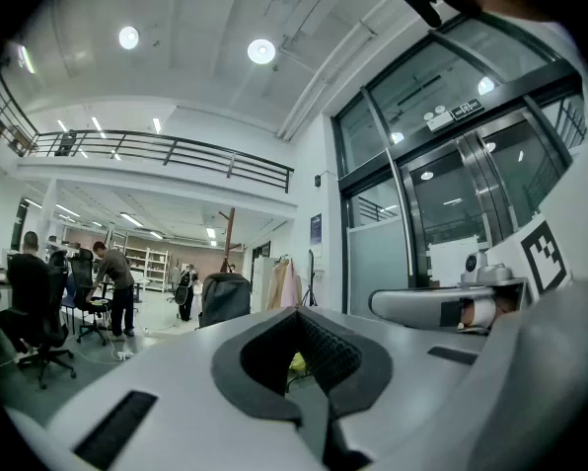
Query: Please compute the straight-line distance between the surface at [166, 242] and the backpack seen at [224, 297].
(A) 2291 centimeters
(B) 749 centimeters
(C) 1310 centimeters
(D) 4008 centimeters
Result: B
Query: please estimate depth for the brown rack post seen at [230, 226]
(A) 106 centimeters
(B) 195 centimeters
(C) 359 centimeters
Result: A
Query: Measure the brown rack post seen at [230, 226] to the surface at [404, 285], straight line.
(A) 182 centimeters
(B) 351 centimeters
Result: A
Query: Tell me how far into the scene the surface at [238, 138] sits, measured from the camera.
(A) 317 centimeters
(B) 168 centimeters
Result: A
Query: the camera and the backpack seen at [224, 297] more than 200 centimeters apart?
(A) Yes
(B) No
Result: B
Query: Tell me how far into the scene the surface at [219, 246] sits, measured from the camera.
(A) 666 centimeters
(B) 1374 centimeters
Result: A
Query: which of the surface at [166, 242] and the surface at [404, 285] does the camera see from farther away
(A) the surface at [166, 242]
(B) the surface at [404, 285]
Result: A
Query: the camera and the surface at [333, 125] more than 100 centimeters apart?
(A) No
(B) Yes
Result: B
